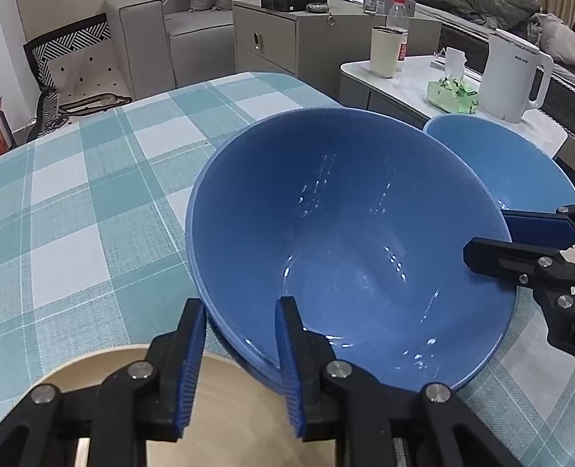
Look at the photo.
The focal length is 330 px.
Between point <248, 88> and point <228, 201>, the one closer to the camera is point <228, 201>.
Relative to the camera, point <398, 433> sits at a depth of 0.070m.
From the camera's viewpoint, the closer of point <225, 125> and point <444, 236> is point <444, 236>.
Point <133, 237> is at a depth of 0.267m.
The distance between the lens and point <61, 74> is 1.454m.
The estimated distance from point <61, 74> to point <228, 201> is 2.065m.
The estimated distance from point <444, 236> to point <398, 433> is 0.149m.
